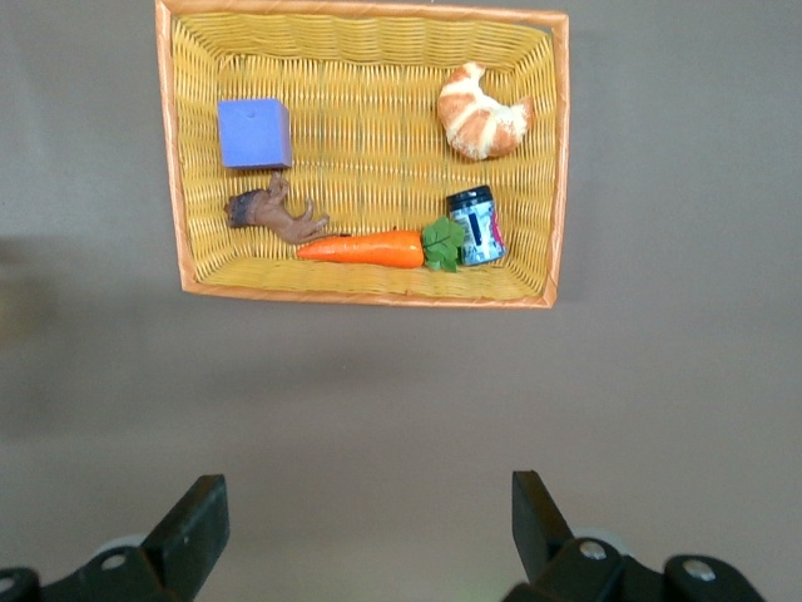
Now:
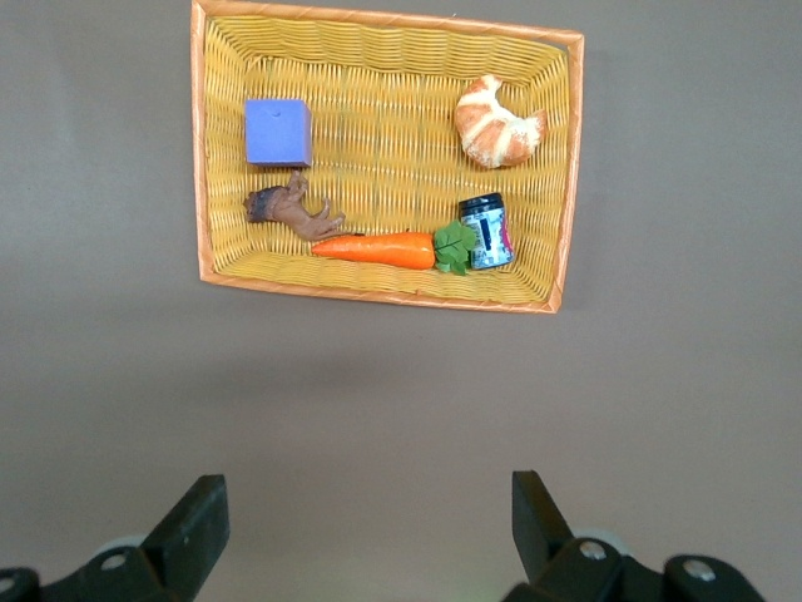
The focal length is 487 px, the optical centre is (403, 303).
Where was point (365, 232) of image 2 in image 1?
[351, 232]
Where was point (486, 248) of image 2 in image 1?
[477, 244]
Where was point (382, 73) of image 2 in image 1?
[360, 66]
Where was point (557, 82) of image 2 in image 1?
[542, 66]
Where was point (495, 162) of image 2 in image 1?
[482, 153]
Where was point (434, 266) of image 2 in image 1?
[423, 264]
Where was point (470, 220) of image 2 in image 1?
[458, 215]
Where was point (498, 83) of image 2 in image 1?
[481, 70]
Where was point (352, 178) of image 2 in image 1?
[335, 177]
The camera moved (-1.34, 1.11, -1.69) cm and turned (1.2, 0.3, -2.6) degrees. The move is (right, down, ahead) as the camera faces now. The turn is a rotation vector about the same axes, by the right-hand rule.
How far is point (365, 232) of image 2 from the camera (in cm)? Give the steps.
In image 1: (351, 232)
Lens distortion: small
Without the rotation = (351, 232) rotated by (-1.2, -0.3, 2.6) degrees = (352, 240)
Shift in x = 352 − 365 = -13 px
Pixels from centre = 352 − 403 = -51 px
Depth = (focal length × move right − pixels from centre × move ahead) ÷ shift = (487 × (-1.34) − (-51) × (-1.69)) ÷ (-13) = (-652.58 − 86.19) ÷ (-13) = -738.77 ÷ (-13) = 56.8 cm
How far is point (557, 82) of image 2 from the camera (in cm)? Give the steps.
In image 1: (542, 66)
Lens distortion: small
Without the rotation = (542, 66) rotated by (-1.2, -0.3, 2.6) degrees = (548, 85)
Shift in x = 548 − 557 = -9 px, too small to triangulate
Depth ≈ 50.1 cm
